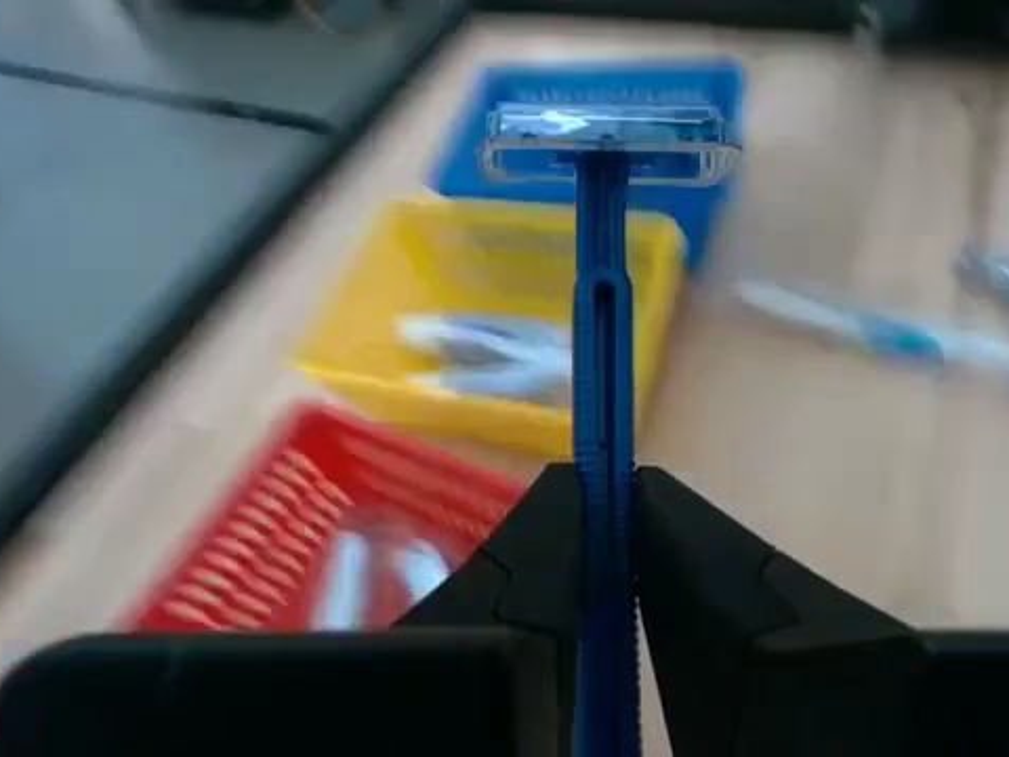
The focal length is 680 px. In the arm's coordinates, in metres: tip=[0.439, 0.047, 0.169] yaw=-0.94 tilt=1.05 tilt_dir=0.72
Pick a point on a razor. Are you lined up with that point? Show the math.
Razor: pixel (602, 316)
Going straight down, the gripper lands at: (608, 503)
Offset right in the picture ~ 0.002 m
Offset up in the picture ~ 0.020 m
Picture right, in the arm's axes = (cos(yaw), sin(yaw)) = (cos(-0.94), sin(-0.94)) = (0.590, -0.808)
Picture up, in the arm's axes = (-sin(yaw), cos(yaw)) = (0.808, 0.590)
Move = offset right * picture right + offset up * picture up = 0.002 * (0.590, -0.808) + 0.020 * (0.808, 0.590) = (0.017, 0.010) m
Goal = tip + move = (0.439, 0.047) + (0.017, 0.010) = (0.456, 0.057) m
Distance to move = sqrt(0.017**2 + 0.010**2) = 0.01972 m
Lined up (within 0.02 m)? 0.01972 < 0.02, so yes
